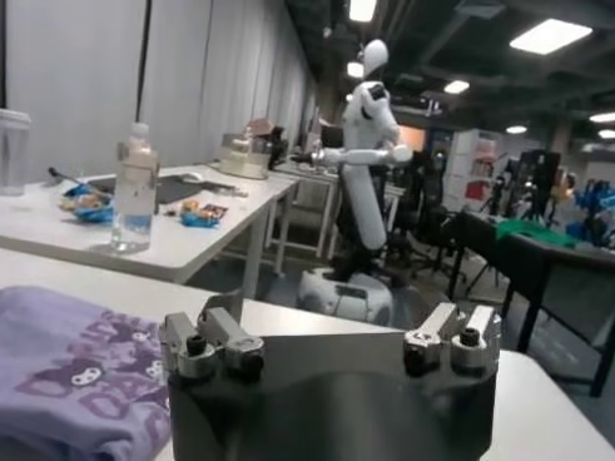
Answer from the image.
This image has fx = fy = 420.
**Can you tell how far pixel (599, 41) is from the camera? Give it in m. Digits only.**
5.66

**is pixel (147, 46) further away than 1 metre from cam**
yes

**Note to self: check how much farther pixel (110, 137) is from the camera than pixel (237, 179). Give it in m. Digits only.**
0.67

